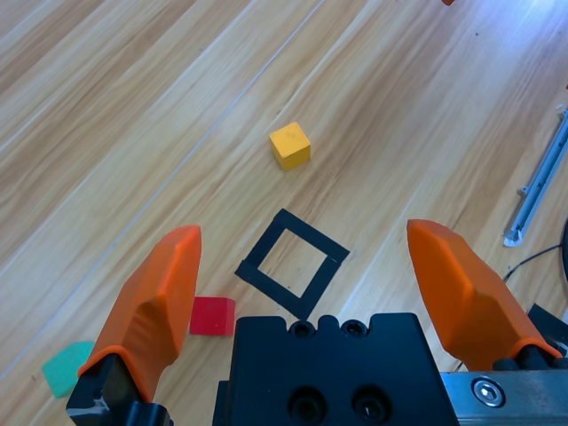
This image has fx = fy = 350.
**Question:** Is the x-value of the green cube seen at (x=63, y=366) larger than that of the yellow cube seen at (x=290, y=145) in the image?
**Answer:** no

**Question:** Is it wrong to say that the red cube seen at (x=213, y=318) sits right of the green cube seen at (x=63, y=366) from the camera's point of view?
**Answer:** no

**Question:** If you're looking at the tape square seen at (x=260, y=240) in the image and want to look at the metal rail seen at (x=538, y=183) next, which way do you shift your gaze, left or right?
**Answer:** right

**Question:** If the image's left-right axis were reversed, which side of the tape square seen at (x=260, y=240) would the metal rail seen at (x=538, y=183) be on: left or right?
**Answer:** left

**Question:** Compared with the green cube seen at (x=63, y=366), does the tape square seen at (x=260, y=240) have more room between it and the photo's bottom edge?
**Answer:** yes

